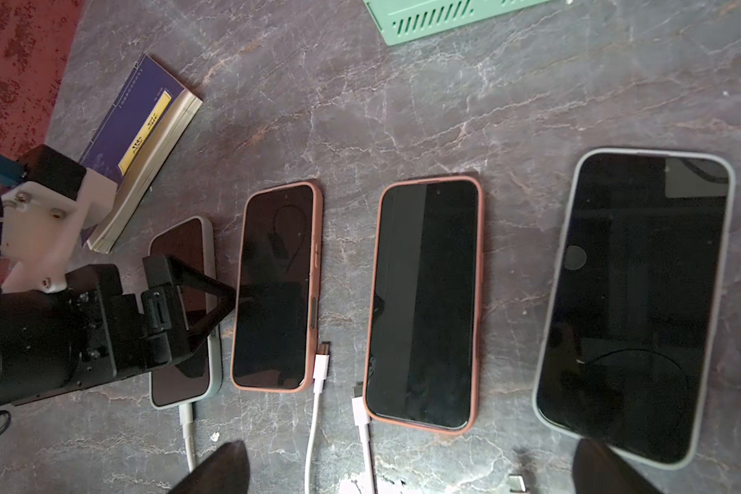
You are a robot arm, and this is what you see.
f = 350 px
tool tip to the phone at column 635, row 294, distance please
157 mm
